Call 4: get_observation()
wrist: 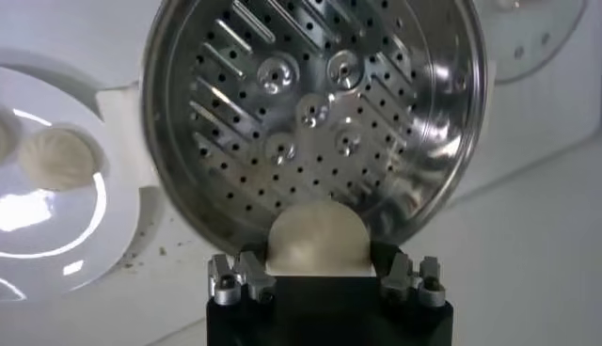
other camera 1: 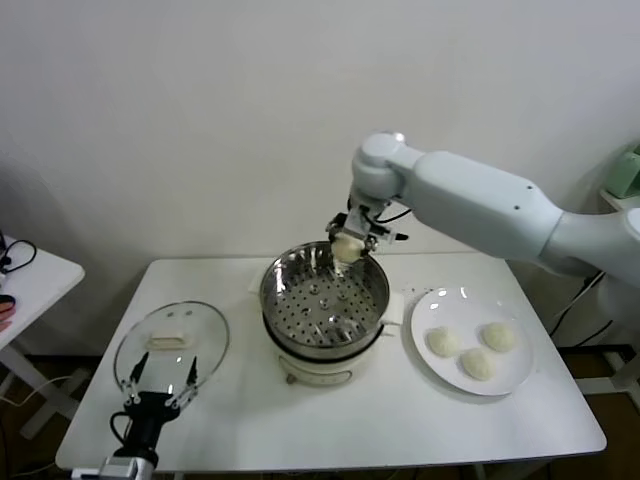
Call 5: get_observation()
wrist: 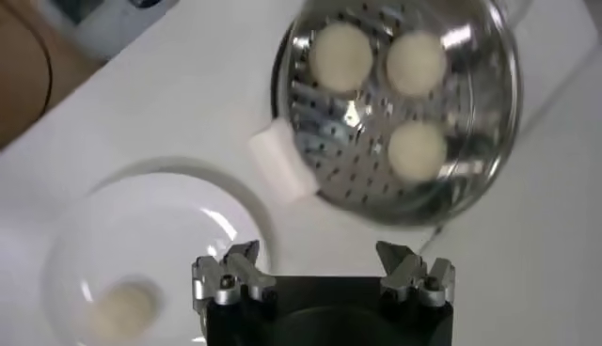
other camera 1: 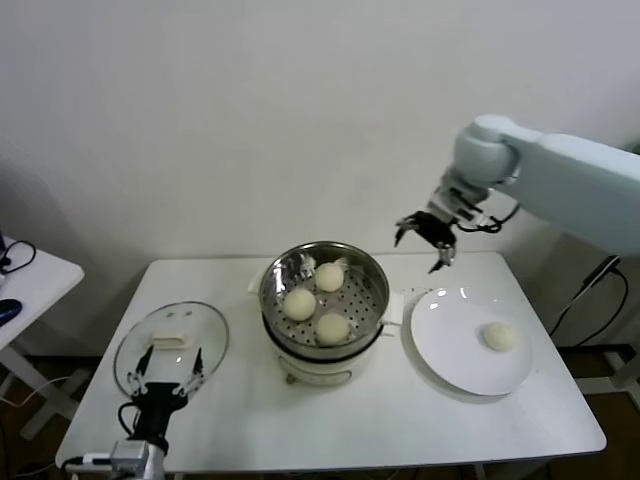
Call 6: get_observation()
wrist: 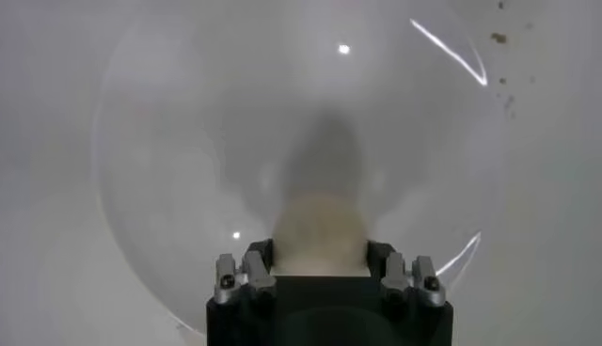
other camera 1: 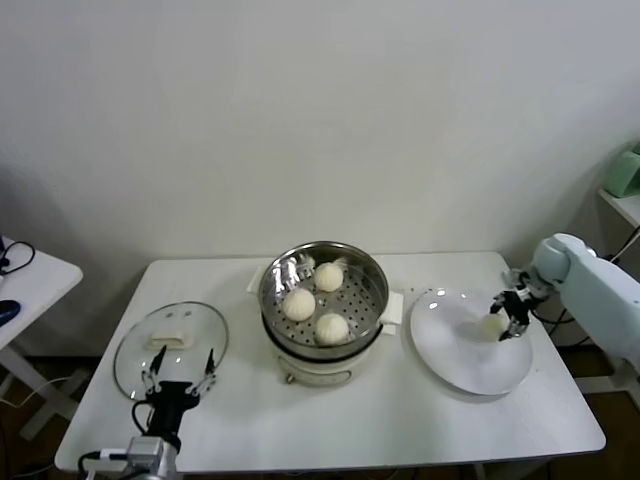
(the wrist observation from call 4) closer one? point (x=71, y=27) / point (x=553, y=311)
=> point (x=71, y=27)
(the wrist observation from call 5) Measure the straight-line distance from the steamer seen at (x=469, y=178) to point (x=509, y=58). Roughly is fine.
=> 15cm
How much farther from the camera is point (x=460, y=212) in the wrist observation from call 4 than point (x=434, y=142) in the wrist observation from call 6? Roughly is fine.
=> 31cm
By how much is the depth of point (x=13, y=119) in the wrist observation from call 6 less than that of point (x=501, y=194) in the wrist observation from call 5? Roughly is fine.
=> 38cm
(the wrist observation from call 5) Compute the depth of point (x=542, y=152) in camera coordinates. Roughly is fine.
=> 63cm
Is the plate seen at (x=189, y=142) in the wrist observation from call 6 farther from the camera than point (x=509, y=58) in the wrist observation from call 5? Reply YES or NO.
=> NO
